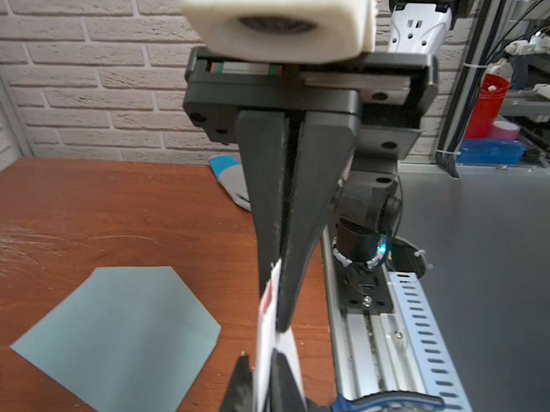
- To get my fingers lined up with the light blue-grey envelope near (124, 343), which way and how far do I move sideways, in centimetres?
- 16.4 cm left
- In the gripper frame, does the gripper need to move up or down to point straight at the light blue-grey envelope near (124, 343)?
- down
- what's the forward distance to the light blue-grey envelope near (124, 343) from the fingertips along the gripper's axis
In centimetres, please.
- 20.2 cm
